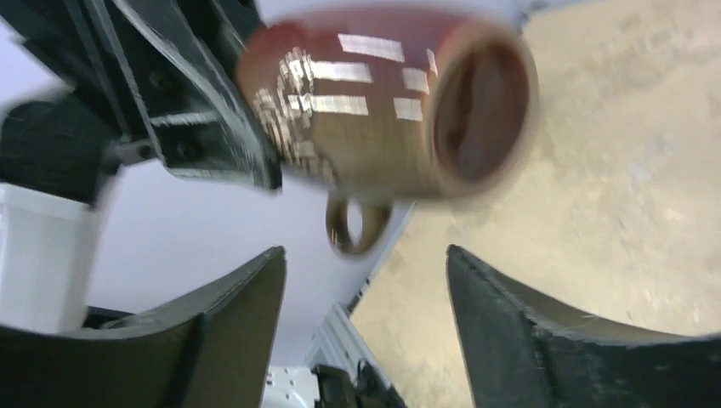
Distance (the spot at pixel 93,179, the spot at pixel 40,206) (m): 0.04
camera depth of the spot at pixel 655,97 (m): 0.44
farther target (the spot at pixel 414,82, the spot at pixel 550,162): spot at pixel 550,162
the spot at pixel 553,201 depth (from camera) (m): 0.49
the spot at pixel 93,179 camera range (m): 0.23
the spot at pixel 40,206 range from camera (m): 0.23
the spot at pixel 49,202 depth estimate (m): 0.23
